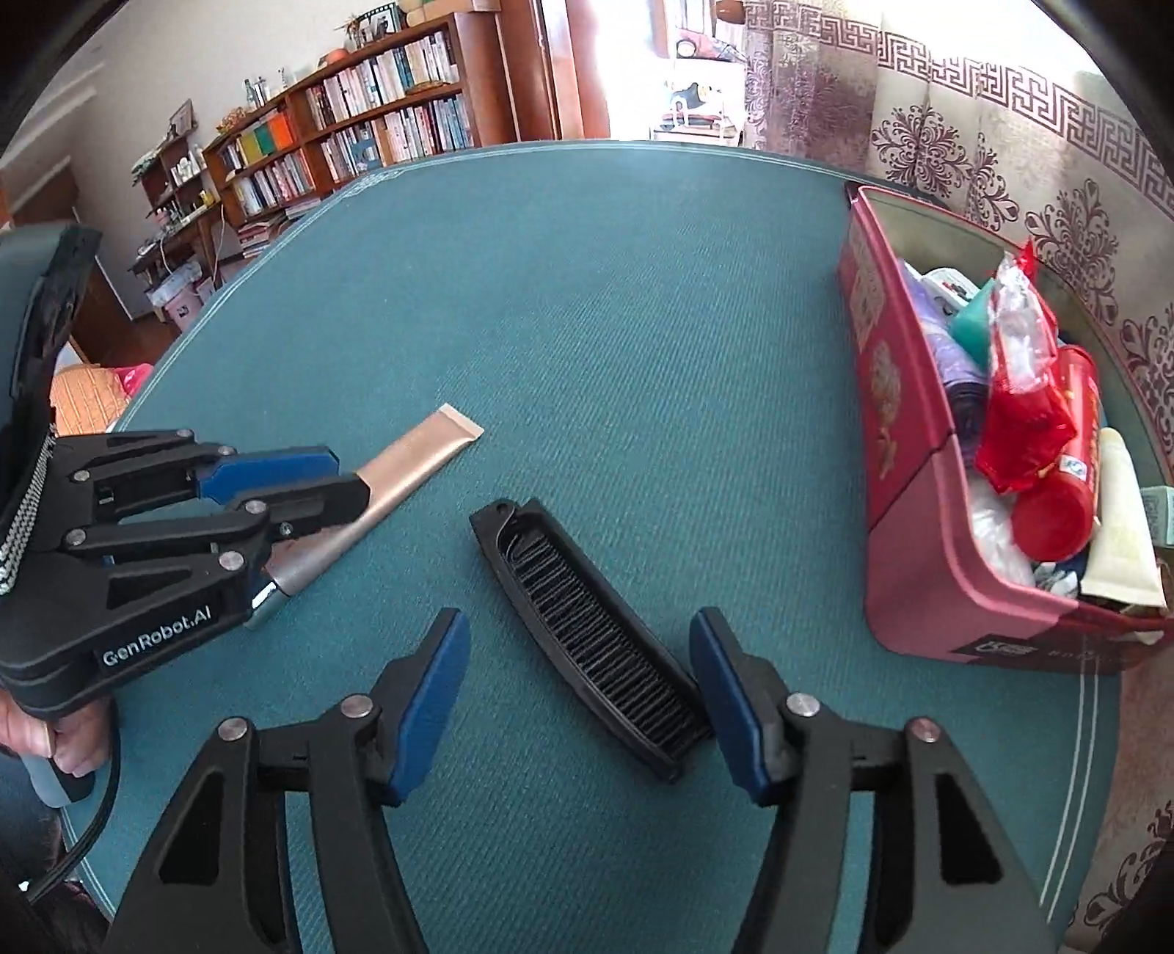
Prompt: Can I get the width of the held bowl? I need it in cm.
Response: I don't see the held bowl anywhere in the frame.

